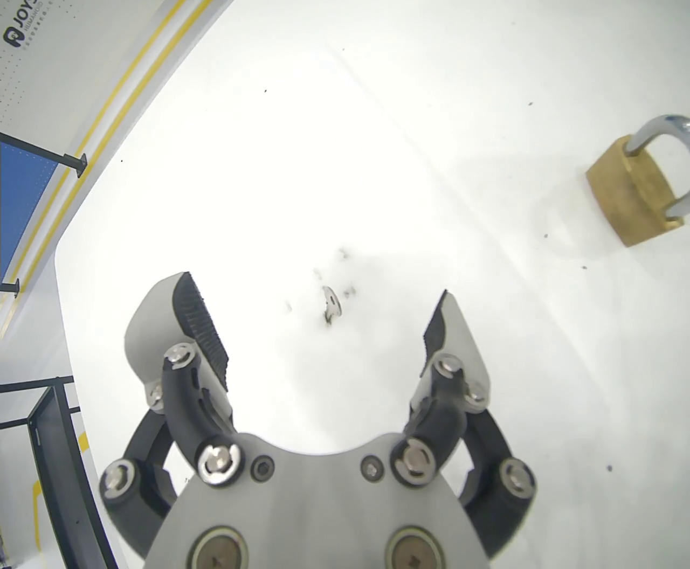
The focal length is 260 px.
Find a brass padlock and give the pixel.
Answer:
(631,192)

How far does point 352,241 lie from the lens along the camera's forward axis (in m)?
0.171

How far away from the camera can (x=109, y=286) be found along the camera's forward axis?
11.88 inches

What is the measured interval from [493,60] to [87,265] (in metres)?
0.483

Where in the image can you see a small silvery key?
(332, 305)

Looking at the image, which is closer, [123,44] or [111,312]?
[111,312]

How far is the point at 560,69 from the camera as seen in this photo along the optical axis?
0.133 meters

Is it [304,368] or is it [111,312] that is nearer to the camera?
[304,368]

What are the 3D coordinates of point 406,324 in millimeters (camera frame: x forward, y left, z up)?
(151, -47, -21)

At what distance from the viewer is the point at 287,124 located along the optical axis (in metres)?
0.209

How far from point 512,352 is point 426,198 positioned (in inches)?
3.85

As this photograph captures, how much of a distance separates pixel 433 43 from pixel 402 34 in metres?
0.027

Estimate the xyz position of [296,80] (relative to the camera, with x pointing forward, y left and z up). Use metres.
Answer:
(0.212, 0.025, 0.177)

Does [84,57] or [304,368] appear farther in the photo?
[84,57]

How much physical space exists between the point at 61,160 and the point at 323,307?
2470 millimetres

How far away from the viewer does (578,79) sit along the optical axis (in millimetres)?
128

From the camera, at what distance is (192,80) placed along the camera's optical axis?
0.278m

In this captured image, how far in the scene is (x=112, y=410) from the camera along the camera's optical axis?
0.909 ft

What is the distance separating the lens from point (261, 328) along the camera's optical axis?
194 millimetres
